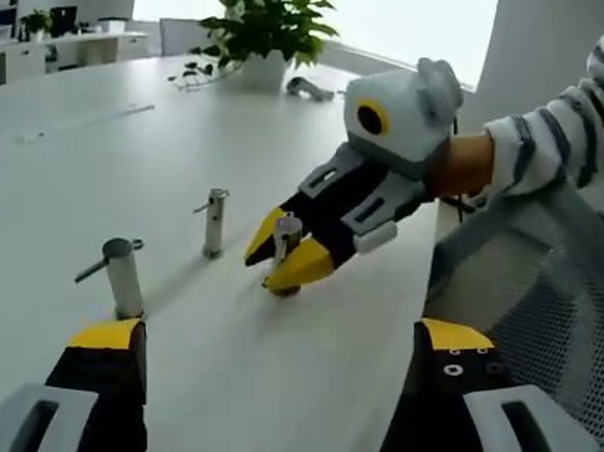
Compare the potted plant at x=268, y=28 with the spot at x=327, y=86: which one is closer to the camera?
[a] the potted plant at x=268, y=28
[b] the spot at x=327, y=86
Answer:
[a]
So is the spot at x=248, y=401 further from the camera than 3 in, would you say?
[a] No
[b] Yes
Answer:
[b]
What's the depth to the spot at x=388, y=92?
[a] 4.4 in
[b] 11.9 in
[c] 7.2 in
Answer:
[c]
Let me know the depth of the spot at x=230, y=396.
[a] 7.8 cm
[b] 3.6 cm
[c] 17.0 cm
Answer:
[c]
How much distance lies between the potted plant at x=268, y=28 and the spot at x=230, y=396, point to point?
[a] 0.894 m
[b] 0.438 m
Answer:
[a]
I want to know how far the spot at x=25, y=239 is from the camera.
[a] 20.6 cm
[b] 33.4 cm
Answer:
[a]
